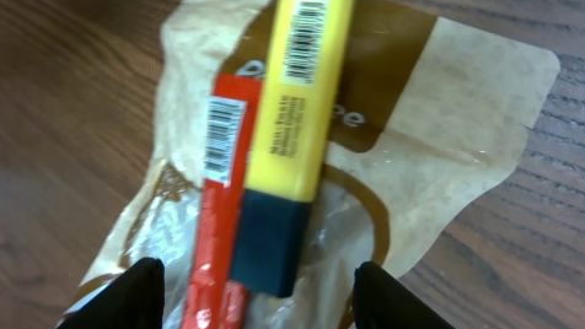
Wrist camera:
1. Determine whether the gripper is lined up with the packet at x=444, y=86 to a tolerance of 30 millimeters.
no
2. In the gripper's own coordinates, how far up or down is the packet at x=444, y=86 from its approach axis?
27 millimeters up
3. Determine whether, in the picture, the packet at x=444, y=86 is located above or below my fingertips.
above
